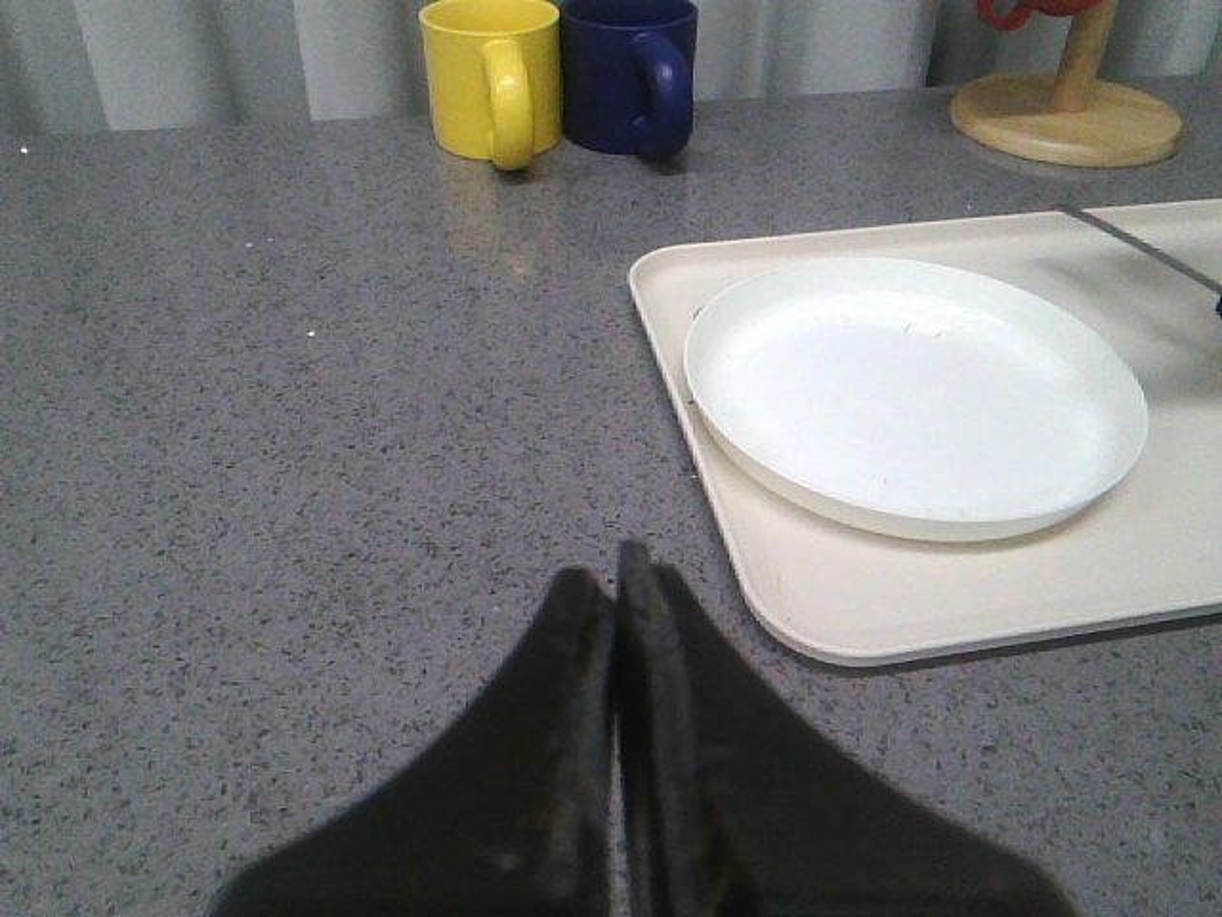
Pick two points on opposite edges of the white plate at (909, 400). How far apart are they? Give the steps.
Physical size ≈ 18.2 cm
Opposite edges: (685, 354), (1142, 445)
Size in the image = sqrt((1142 - 685)^2 + (445 - 354)^2) = 466 px
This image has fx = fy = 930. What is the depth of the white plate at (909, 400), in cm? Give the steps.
Distance = focal length * physical size / size in the image = 930 * 18.2 / 466 = 36.3 cm
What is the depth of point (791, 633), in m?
0.30
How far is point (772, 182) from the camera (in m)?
0.58
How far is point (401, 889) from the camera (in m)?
0.06
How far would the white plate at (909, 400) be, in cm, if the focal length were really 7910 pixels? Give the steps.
Distance = focal length * physical size / size in the image = 7910 * 18.2 / 466 = 308.9 cm
